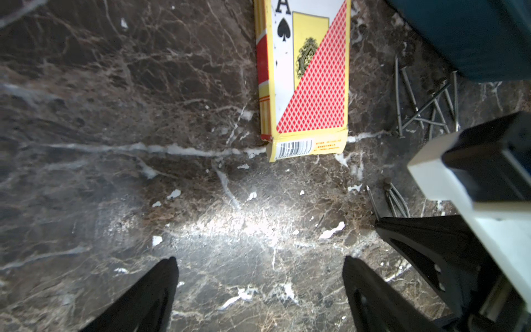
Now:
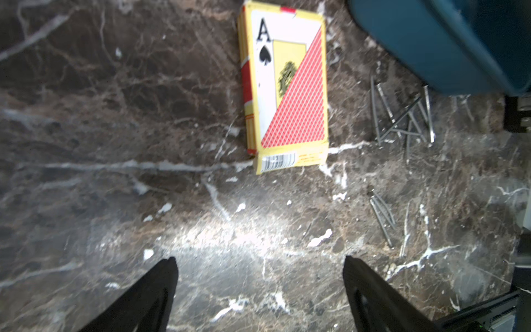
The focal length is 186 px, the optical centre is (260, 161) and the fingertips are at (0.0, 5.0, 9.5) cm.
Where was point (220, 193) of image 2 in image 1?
[231, 180]
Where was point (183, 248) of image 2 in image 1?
[192, 235]
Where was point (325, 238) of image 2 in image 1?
[338, 231]
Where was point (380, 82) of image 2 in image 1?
[406, 65]
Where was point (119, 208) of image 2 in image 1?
[126, 192]
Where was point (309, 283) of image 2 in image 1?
[319, 275]
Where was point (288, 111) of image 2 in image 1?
[306, 94]
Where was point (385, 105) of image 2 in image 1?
[410, 91]
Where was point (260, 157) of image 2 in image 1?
[275, 144]
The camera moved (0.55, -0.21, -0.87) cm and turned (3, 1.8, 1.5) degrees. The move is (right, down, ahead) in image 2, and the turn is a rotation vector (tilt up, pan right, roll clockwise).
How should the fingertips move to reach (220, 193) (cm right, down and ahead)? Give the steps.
Same point in image 1: (231, 180)
Lens distortion: small
Corrected for the turn = (231, 180) rotated by (-3, -1.8, -1.5) degrees = (225, 191)
Shift in x = 225 - 220 = 5 px, too small to triangulate
Depth by eye: about 14.2 cm
Right of the camera: about -3.1 cm
Down from the camera: about 2.3 cm
From the fingertips = (right, down, depth) - fingertips = (-3.1, 2.3, 14.2) - (0.0, 5.0, 9.5) = (-3.1, -2.7, 4.7) cm
Would the fingertips close on that exact spot? no
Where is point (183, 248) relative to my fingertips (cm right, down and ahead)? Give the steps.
Same point in image 1: (192, 235)
Lens distortion: small
Corrected for the turn = (192, 235) rotated by (-3, -1.8, -1.5) degrees = (186, 249)
Shift in x = 186 - 183 = 3 px, too small to triangulate
Depth by eye: about 13.5 cm
Right of the camera: about -5.6 cm
Down from the camera: about 5.9 cm
From the fingertips = (right, down, depth) - fingertips = (-5.6, 5.9, 13.5) - (0.0, 5.0, 9.5) = (-5.6, 0.9, 4.0) cm
Would the fingertips close on that exact spot? no
